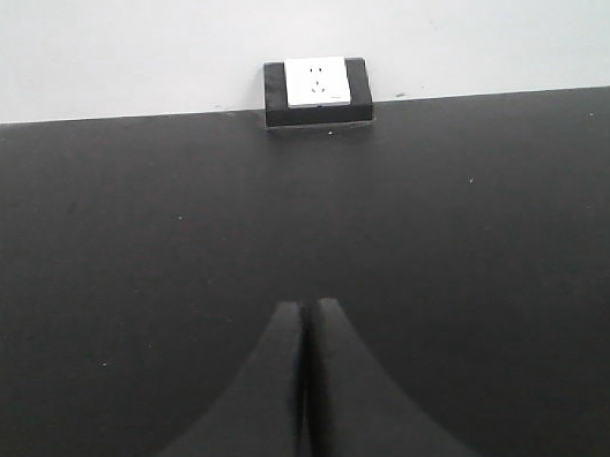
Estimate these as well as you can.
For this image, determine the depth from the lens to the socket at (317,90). around 76 centimetres
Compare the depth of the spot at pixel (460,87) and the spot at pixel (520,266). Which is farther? the spot at pixel (460,87)
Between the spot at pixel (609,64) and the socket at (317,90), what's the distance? around 44 centimetres
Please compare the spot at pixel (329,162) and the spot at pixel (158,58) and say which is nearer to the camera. the spot at pixel (329,162)
